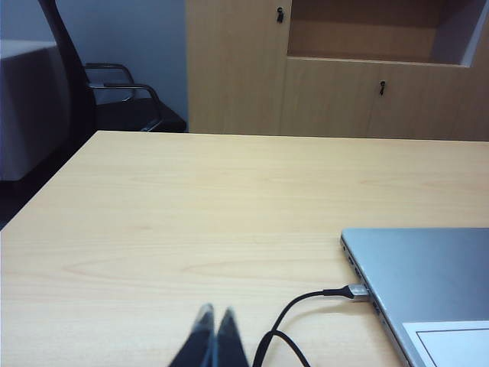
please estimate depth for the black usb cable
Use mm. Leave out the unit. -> 314
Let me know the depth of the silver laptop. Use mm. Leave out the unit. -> 312
